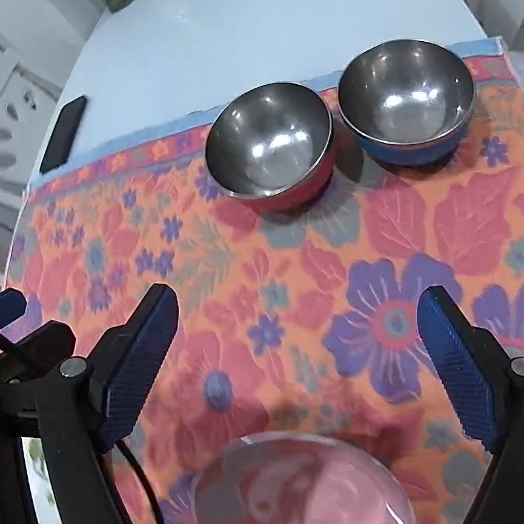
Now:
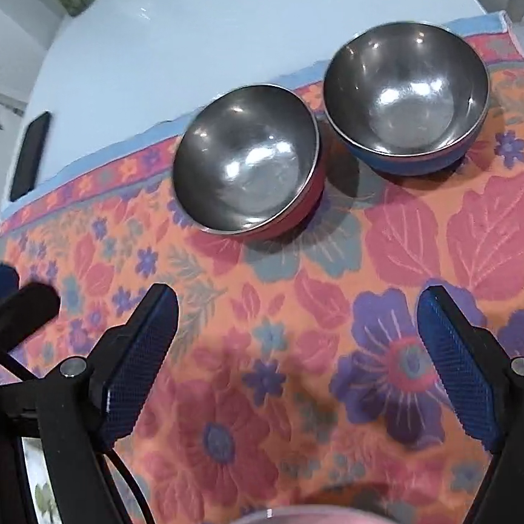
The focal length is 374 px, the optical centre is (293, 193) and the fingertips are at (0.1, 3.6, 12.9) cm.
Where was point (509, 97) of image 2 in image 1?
[497, 109]
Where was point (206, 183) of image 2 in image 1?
[234, 157]
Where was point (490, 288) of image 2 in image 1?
[468, 264]
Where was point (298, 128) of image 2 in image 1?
[316, 121]
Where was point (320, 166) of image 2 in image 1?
[330, 152]
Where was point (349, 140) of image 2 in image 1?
[356, 130]
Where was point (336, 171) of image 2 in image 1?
[344, 159]
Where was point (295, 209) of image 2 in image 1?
[306, 184]
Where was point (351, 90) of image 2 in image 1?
[361, 92]
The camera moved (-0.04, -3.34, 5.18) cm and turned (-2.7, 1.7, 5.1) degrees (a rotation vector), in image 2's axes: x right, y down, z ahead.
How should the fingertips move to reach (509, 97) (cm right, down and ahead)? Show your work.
Same point in image 1: (497, 109)
Lens distortion: too large to triangulate
Depth by eye: about 26.7 cm
Right of the camera: about 18.0 cm
Down from the camera: about -7.9 cm
From the fingertips = (right, down, depth) - fingertips = (18.0, -7.9, 26.7) - (0.1, 3.6, 12.9) = (17.9, -11.5, 13.8) cm
Would the fingertips close on that exact spot? no
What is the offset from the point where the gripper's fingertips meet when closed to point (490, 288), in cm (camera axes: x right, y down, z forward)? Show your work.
Same point in image 1: (468, 264)
Lens distortion: too large to triangulate
Depth by eye: about 22.3 cm
Right of the camera: about 13.5 cm
Down from the camera: about 6.5 cm
From the fingertips = (right, down, depth) - fingertips = (13.5, 6.5, 22.3) - (0.1, 3.6, 12.9) = (13.4, 2.9, 9.4) cm
Would the fingertips close on that exact spot? no
